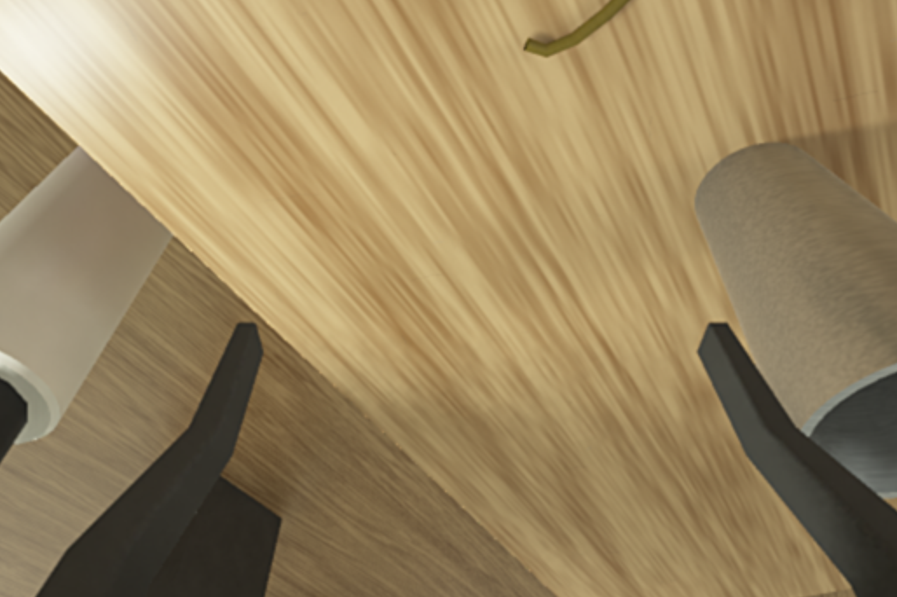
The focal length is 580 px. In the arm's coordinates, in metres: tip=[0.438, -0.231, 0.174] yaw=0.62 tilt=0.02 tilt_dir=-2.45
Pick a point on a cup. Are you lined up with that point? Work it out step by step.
Cup: pixel (852, 322)
Where the gripper would land: (466, 98)
Error right in the image: about 0.095 m
Error up in the image: about -0.016 m
Image right, in the arm's axes = (cos(yaw), sin(yaw)) = (cos(0.62), sin(0.62)) = (0.814, 0.581)
Image up, in the arm's axes = (-sin(yaw), cos(yaw)) = (-0.581, 0.814)
Move = error right * image right + error up * image up = 0.095 * (0.814, 0.581) + (-0.016) * (-0.581, 0.814) = (0.087, 0.042) m
Target = tip + move = (0.438, -0.231) + (0.087, 0.042) = (0.525, -0.189) m
Length of the move = sqrt(0.087^2 + 0.042^2) = 0.097 m
Lined up (within 0.02 m)? 0.097 >= 0.02, so no
